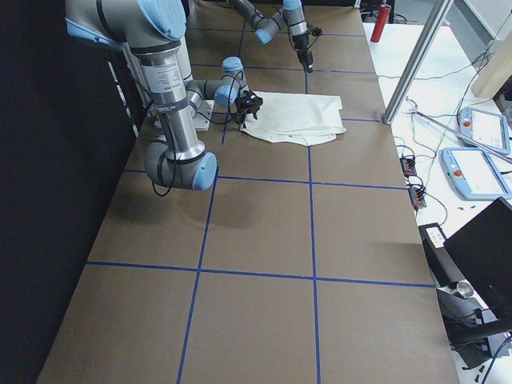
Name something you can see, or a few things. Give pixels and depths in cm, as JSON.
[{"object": "aluminium frame post", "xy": [439, 14], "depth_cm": 102.0}, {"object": "black power adapter box", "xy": [445, 270], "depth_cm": 106.7}, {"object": "metal reach stick", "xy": [454, 130], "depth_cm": 153.2}, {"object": "red water bottle", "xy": [381, 22], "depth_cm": 196.2}, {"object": "black laptop computer", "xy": [481, 250], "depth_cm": 87.8}]
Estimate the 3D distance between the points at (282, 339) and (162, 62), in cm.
83.3
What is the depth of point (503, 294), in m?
0.859
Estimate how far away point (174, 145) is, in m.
0.800
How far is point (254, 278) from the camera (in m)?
1.004
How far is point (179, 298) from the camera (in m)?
0.967
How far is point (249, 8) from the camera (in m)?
1.459
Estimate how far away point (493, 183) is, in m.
1.326
